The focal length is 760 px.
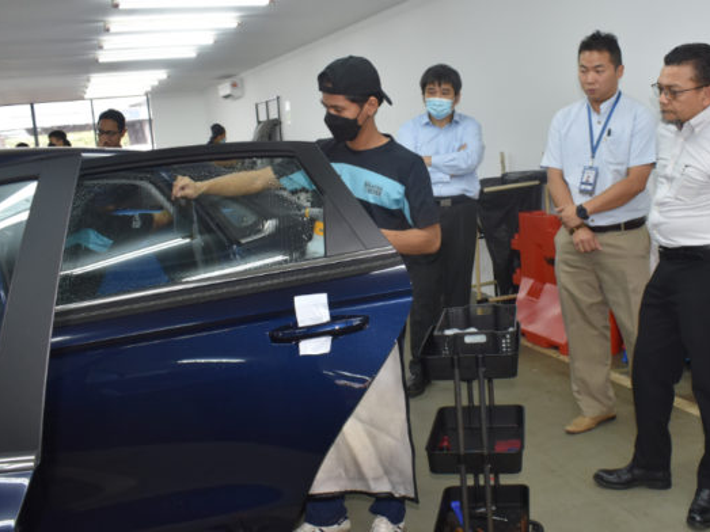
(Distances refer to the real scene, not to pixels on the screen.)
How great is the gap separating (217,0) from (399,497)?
6.51 metres

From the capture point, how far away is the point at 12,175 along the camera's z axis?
1587mm

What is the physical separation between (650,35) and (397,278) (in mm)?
3412

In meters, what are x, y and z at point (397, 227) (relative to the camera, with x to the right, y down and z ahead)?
(0.15, -0.14, 2.75)

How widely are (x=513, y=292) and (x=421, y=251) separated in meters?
3.11

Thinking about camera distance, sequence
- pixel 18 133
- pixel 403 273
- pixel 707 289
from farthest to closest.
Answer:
1. pixel 18 133
2. pixel 707 289
3. pixel 403 273

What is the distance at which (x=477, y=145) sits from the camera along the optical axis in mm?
4251

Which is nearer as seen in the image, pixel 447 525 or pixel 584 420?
pixel 447 525

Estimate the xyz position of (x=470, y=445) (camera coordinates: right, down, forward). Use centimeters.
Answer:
(32, 49, 207)

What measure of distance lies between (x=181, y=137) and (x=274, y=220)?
18.4 m

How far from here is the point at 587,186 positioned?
3.20m

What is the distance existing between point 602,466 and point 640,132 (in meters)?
1.37

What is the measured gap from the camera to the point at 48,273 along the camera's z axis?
144 cm

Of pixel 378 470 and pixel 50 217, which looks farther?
pixel 378 470

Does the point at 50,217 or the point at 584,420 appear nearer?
the point at 50,217

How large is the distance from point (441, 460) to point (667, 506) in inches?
46.3

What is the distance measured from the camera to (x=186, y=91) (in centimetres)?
1913

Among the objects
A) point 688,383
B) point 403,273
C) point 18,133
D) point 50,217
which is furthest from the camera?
point 18,133

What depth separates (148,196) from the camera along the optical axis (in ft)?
6.11

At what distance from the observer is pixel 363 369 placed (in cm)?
171

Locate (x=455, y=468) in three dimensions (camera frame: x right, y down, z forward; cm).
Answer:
(26, 52, 192)

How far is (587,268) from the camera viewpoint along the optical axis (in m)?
3.26

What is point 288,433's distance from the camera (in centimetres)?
168
